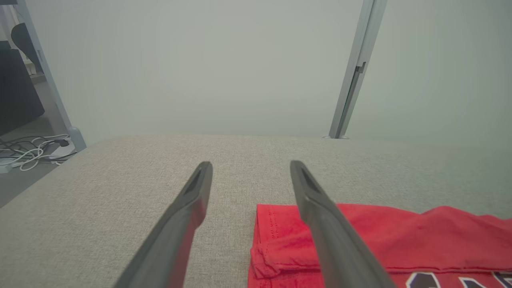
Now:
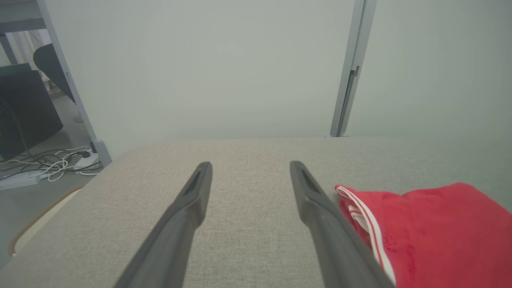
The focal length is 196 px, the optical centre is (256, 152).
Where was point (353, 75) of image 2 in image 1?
[359, 72]
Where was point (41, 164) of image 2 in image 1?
[13, 151]
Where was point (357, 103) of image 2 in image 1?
[360, 102]
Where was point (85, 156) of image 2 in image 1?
[63, 144]
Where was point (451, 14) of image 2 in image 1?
[467, 12]
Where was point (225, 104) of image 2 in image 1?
[216, 96]
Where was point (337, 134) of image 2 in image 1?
[337, 135]
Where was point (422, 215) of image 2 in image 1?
[457, 250]
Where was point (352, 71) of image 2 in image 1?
[357, 67]
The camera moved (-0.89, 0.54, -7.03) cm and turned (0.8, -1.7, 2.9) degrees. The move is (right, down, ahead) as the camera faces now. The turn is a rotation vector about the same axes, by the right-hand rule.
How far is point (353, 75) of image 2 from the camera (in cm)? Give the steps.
Same point in image 1: (359, 72)
Lens distortion: small
Without the rotation = (359, 72) rotated by (-0.8, 1.7, -2.9) degrees = (362, 69)
Parallax in x = 362 - 353 = 9 px, too small to triangulate
Estimated depth ≈ 74.9 cm
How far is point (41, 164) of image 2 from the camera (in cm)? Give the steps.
Same point in image 1: (13, 151)
Lens distortion: too large to triangulate
Estimated depth ≈ 106.0 cm
